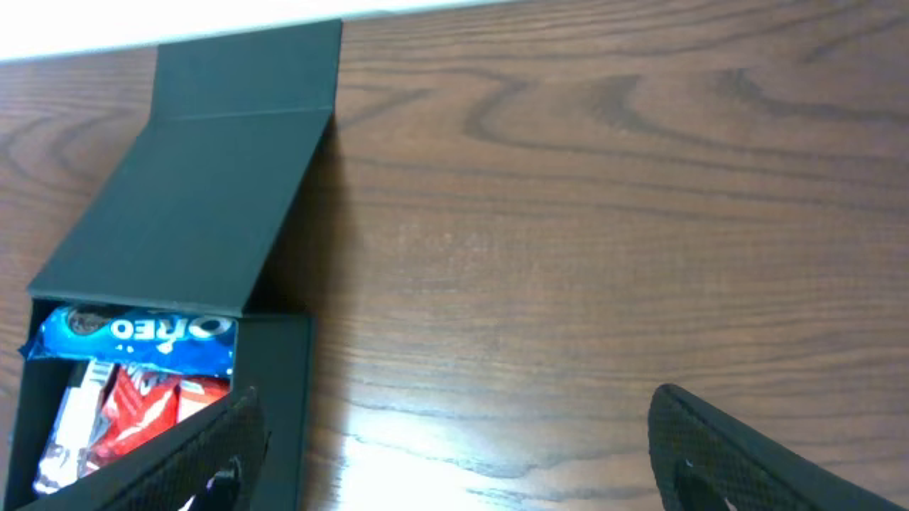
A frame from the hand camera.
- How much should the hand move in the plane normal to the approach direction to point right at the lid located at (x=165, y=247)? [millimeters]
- The alignment correction needed for the lid located at (x=165, y=247) in the gripper's own frame is 209 mm left and 64 mm down.
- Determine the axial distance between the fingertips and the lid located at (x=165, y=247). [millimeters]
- That'd be 232 mm.
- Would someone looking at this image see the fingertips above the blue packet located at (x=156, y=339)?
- No.
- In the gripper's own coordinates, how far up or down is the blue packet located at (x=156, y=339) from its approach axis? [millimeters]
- For the arm to point straight at the blue packet located at (x=156, y=339), its up/down shift in the end effector's frame is 117 mm down.
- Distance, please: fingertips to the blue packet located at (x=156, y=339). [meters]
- About 0.305 m from the blue packet located at (x=156, y=339).
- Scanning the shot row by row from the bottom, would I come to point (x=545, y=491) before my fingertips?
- Yes.
